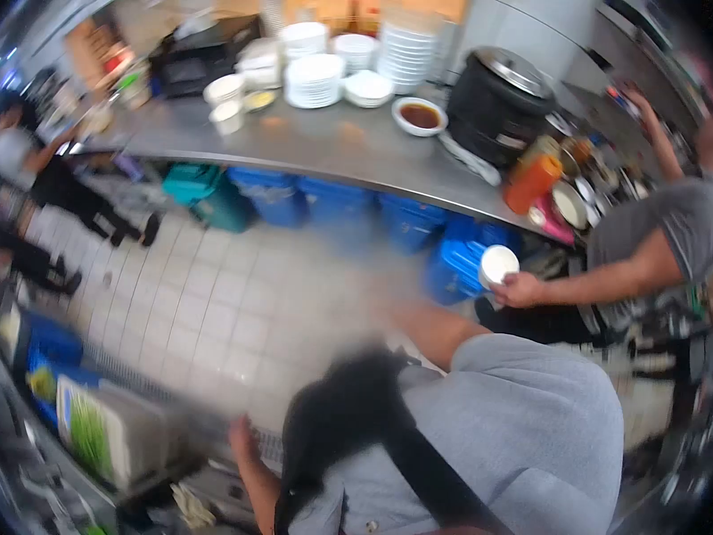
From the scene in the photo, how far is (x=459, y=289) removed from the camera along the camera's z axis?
3.422 ft

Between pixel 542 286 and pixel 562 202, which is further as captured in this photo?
pixel 562 202

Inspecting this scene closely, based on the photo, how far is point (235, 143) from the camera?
0.841 metres

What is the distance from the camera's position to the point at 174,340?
128.4 centimetres

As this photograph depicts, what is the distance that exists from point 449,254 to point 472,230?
0.519ft

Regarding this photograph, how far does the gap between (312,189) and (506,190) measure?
72.8 centimetres

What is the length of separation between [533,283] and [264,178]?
38.26 inches

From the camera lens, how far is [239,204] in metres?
1.240

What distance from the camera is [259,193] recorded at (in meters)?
1.115

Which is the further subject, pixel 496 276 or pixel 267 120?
pixel 267 120

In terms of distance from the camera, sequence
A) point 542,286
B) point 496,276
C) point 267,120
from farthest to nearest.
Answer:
point 267,120
point 496,276
point 542,286

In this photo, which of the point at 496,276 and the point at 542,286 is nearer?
the point at 542,286

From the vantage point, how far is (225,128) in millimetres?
796

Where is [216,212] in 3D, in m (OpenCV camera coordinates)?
(-0.723, -0.290, 1.276)

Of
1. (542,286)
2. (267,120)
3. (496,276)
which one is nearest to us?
(542,286)

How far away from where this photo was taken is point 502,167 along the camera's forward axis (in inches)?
29.25

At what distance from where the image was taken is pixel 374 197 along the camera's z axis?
1.030 m

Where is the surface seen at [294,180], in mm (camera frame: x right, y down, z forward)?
(-238, -336, 1008)

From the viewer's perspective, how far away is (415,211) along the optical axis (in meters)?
1.051

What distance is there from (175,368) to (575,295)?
1771mm

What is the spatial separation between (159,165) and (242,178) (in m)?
0.410

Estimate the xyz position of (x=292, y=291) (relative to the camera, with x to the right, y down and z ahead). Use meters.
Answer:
(-0.344, 0.130, 1.438)

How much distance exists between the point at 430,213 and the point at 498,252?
431 millimetres
